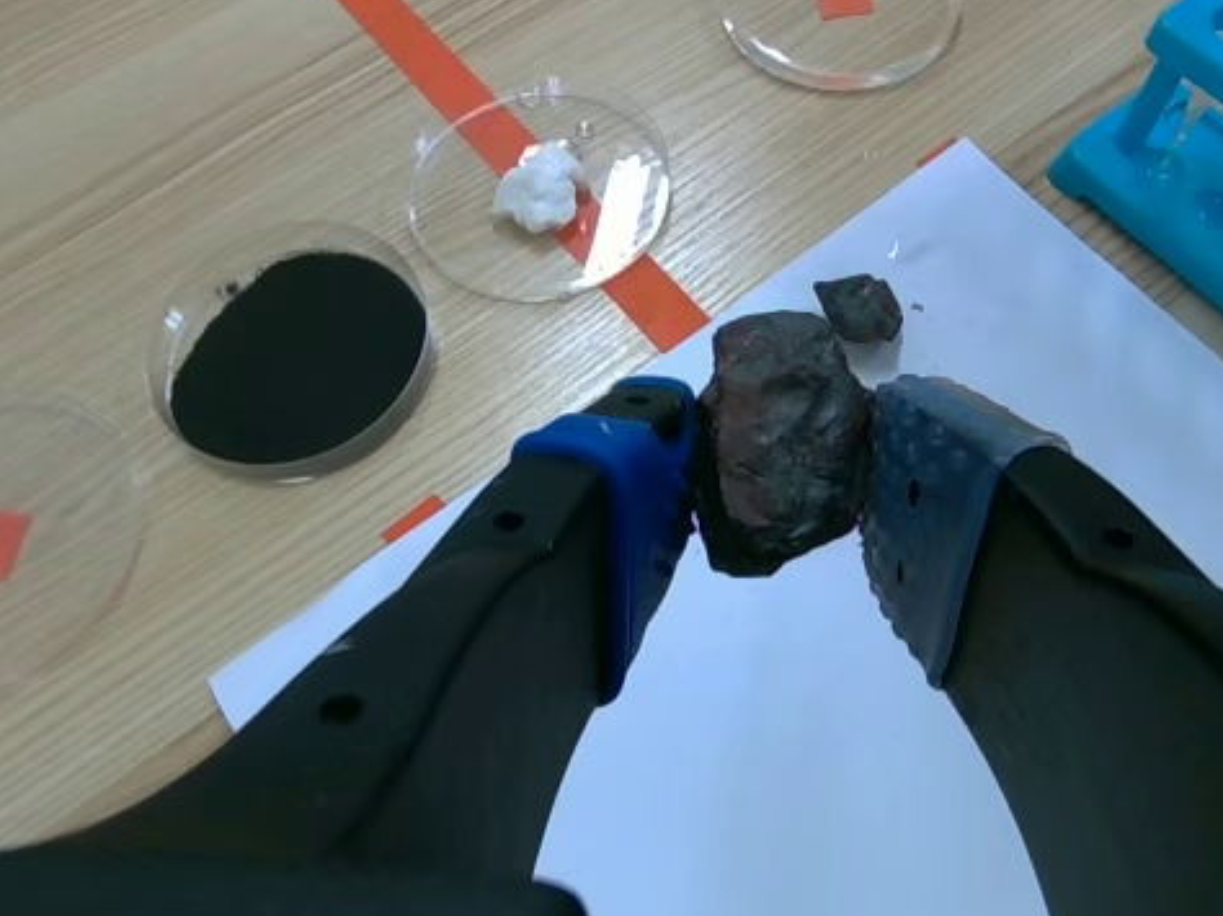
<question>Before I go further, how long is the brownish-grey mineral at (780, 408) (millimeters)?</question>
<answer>36</answer>
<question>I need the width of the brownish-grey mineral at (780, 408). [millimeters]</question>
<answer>24</answer>
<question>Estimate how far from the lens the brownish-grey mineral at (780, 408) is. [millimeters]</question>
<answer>139</answer>
